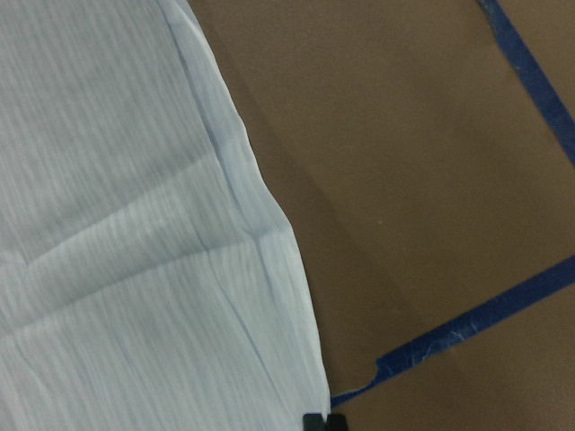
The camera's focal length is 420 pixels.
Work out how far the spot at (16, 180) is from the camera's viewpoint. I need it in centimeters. 20.8 cm
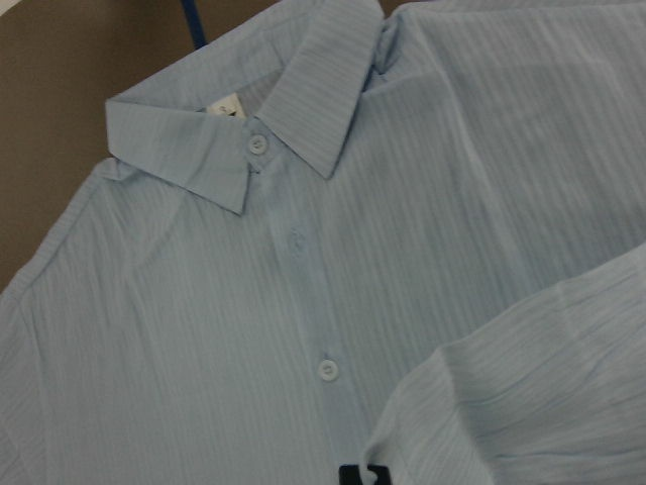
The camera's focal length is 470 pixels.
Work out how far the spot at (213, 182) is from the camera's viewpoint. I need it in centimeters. 31.8 cm
